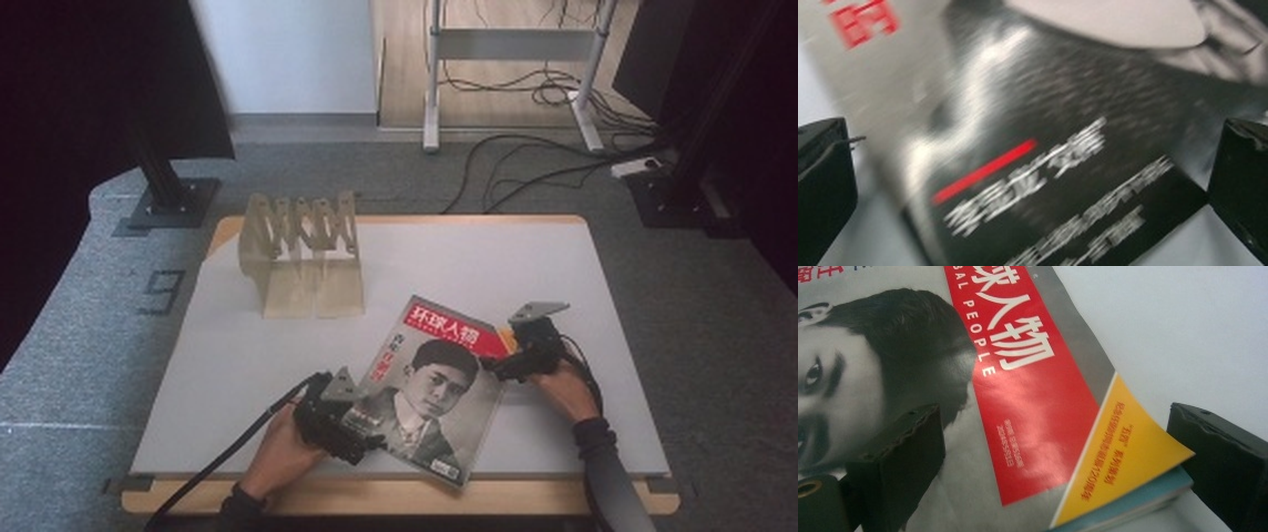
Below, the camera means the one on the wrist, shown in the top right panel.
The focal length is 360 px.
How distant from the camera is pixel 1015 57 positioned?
0.377 ft

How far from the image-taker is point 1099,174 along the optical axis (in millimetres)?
103

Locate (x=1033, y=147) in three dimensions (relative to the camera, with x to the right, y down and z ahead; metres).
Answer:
(0.000, 0.004, 0.104)

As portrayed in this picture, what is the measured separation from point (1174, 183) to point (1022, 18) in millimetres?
70

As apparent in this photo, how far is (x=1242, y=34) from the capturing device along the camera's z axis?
129 mm

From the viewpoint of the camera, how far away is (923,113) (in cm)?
10.4

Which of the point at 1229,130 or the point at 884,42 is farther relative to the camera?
the point at 884,42

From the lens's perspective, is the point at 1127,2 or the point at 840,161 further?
the point at 1127,2

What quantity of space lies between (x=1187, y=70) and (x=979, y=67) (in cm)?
6.7

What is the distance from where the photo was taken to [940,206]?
95 mm

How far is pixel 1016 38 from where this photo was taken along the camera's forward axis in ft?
0.39

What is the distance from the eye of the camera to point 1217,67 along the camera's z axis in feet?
0.40

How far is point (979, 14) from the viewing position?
12.0 centimetres

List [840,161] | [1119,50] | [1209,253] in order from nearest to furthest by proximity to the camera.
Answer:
[840,161], [1209,253], [1119,50]

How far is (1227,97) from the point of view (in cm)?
11.8

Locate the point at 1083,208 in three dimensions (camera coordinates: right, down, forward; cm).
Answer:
(1.3, 2.1, 9.9)

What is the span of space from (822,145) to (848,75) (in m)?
0.04

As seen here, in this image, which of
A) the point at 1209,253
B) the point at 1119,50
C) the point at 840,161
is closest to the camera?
the point at 840,161

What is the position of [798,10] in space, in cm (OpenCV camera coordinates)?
(-7.7, -4.0, 11.3)

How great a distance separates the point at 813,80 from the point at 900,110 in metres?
0.03

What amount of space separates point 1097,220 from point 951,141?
0.05 m

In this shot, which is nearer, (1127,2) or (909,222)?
(909,222)

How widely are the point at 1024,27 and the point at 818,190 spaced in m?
0.08
